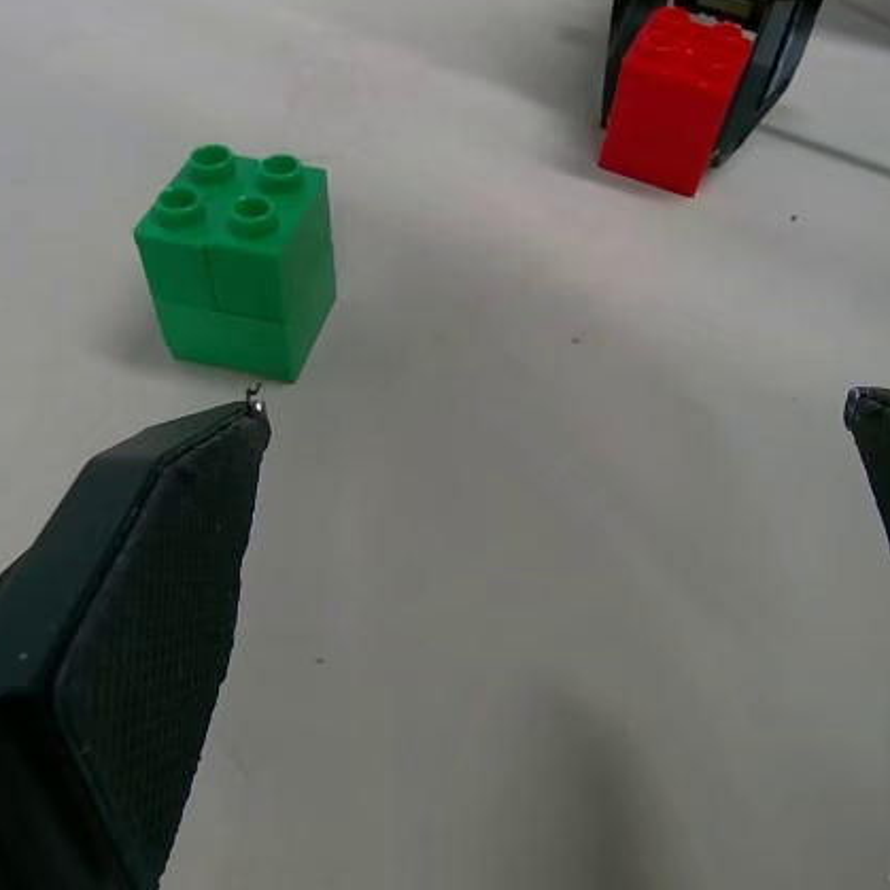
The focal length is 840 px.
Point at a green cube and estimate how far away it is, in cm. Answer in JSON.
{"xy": [238, 262], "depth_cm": 16.2}
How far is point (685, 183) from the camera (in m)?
0.245
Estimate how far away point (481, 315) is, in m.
0.211
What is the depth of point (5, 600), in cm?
6.1
